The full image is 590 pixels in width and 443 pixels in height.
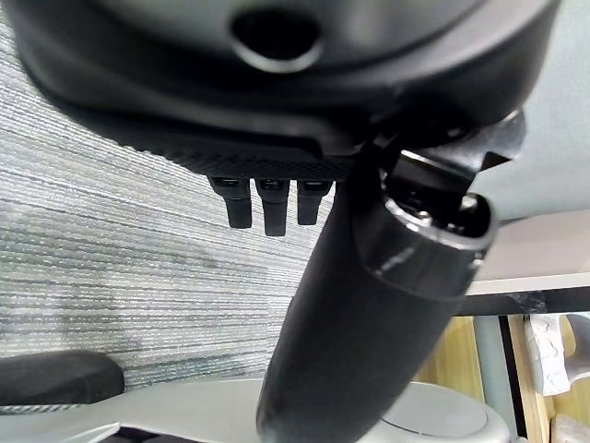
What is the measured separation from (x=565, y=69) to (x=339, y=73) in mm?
611

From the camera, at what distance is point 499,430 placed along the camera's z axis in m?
0.129

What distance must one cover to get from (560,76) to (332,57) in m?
0.614

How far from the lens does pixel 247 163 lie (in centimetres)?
7.0

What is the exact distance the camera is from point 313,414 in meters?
0.064

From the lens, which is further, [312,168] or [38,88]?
[312,168]

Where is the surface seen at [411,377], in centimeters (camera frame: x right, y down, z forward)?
(2.2, 3.1, 5.9)

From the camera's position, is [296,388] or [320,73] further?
[296,388]

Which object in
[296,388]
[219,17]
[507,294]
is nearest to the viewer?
[219,17]

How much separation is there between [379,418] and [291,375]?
2.4cm

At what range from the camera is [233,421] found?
5.25 inches

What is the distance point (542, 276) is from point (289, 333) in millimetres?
355

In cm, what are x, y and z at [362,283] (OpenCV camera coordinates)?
(1.0, 1.0, 5.1)

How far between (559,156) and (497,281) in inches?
15.15

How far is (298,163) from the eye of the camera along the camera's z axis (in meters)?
0.069

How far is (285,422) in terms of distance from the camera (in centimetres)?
6.9

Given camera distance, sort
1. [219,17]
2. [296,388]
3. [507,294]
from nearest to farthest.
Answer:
1. [219,17]
2. [296,388]
3. [507,294]

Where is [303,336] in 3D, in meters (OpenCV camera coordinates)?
(-0.001, 0.023, 0.061)

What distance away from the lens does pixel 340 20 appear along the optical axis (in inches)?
1.50

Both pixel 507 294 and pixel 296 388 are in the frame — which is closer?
pixel 296 388

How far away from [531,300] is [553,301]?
0.018m

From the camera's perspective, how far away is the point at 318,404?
0.206ft

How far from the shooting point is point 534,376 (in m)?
0.290
